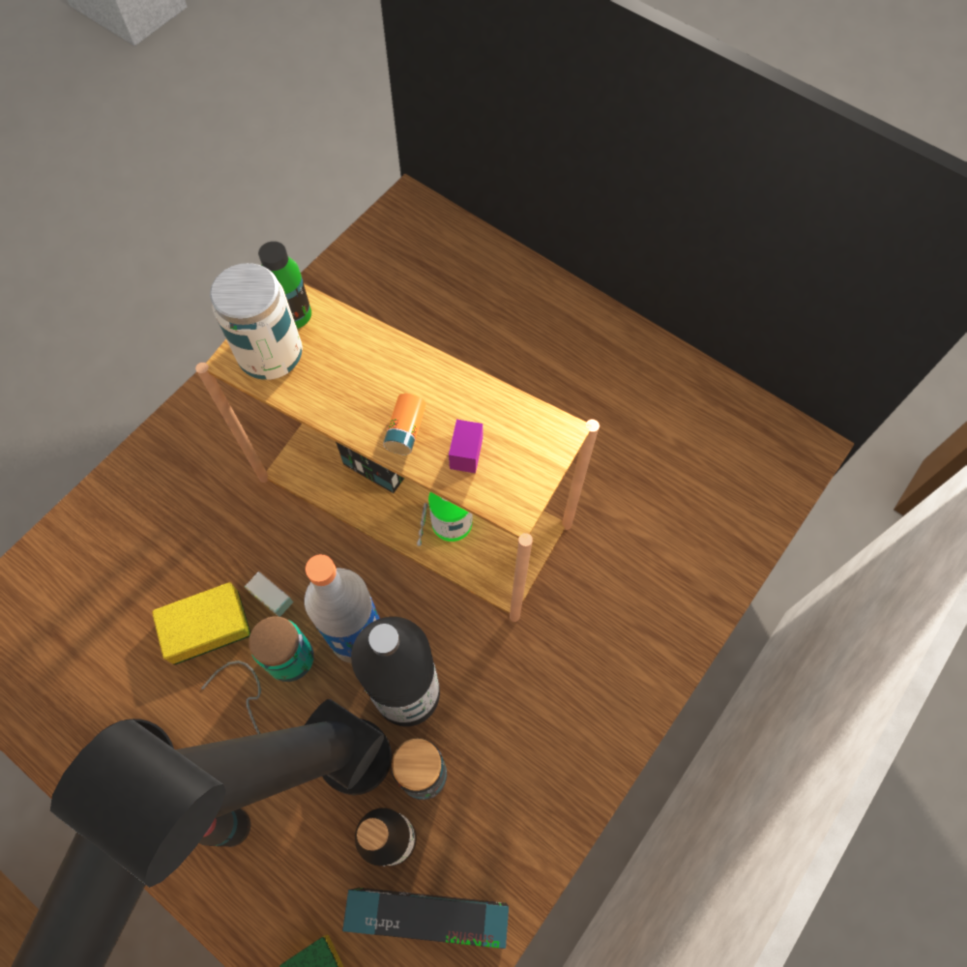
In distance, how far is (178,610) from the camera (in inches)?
45.09

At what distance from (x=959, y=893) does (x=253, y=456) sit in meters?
1.622

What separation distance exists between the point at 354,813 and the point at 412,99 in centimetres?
107.3

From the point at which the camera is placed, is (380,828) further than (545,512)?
No

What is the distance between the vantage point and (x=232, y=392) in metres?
1.332

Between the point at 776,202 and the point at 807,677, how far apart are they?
69.7 cm

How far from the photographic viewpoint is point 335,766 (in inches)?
34.47

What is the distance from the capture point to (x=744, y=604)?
1194 millimetres

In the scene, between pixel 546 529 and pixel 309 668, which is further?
pixel 546 529

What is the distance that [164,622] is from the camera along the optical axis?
113.9 cm

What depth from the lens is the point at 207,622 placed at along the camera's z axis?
1139 millimetres

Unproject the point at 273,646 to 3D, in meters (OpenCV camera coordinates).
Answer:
(-0.264, 0.205, 1.058)

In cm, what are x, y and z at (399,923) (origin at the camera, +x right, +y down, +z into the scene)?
(-9.4, 49.6, 94.7)

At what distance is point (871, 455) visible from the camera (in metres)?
2.088

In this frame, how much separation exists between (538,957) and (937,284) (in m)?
1.396

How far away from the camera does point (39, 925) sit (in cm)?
53.2

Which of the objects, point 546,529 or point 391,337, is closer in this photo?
point 391,337
